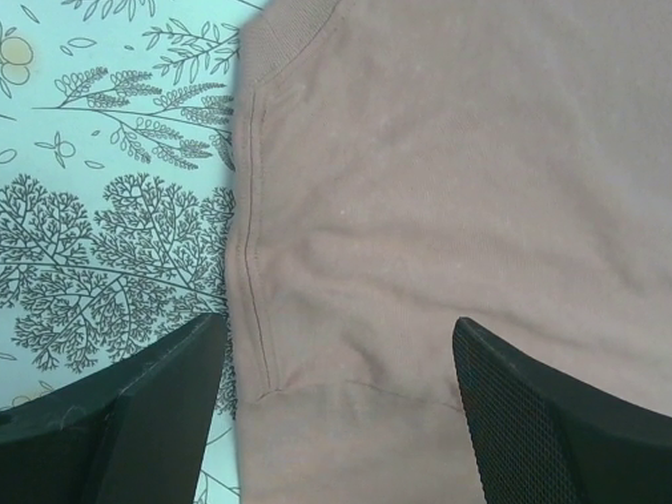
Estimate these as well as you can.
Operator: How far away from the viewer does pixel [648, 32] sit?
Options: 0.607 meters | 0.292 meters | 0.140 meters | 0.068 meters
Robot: 0.292 meters
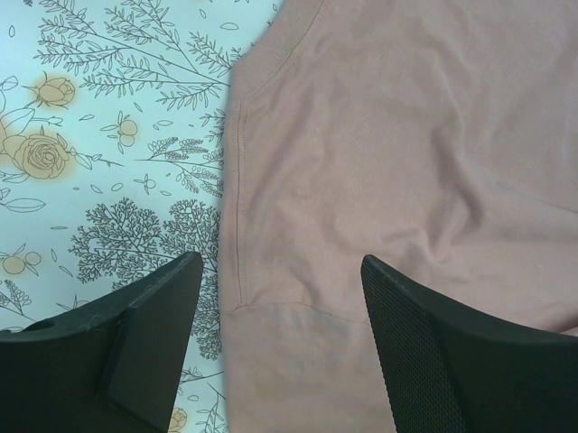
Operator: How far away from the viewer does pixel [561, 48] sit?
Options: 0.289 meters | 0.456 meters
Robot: 0.289 meters
